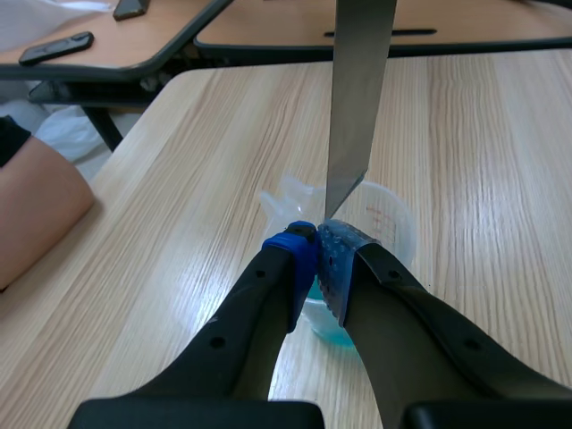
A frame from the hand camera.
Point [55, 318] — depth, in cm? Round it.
about 32 cm
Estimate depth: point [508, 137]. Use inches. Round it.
about 14 in
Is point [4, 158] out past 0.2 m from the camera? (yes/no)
yes
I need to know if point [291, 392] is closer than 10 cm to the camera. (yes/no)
no
